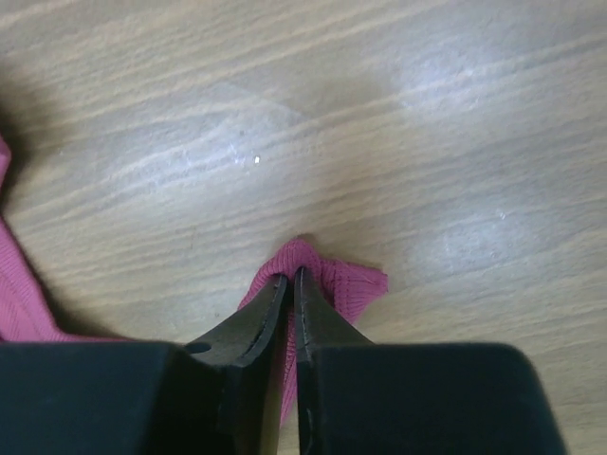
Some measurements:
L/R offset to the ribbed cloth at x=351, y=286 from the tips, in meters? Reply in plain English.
Compared with the fingertips, the ribbed cloth at x=351, y=286 sits off to the side by 0.023 m right.
